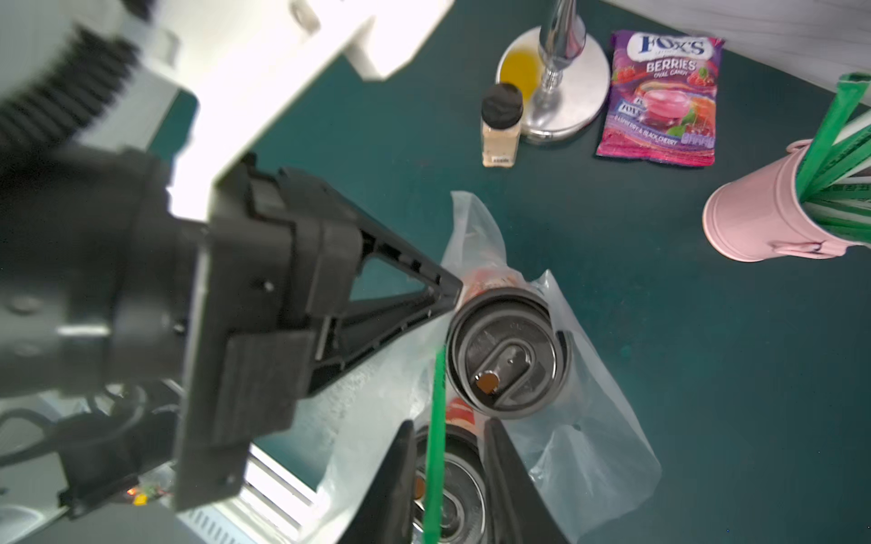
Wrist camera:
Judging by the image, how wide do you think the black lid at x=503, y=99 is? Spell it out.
Four centimetres.

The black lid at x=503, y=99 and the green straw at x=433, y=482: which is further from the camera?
The black lid.

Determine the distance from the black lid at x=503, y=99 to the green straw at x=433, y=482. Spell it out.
Thirty-two centimetres.

